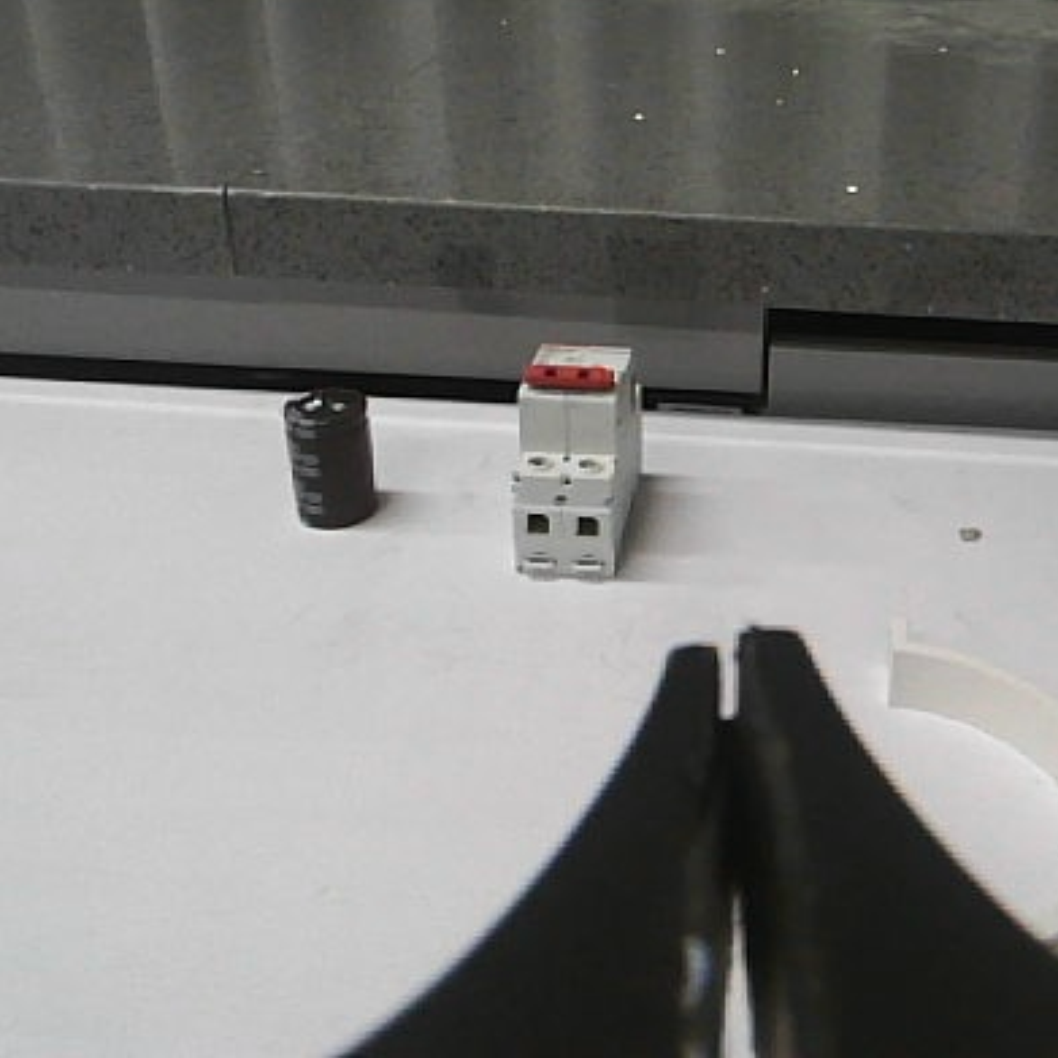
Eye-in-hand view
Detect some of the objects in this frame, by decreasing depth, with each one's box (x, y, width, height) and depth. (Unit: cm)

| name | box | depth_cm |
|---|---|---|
| black cylinder | [284, 387, 92, 141] | 49.3 |
| white box with red top | [511, 344, 130, 235] | 46.4 |

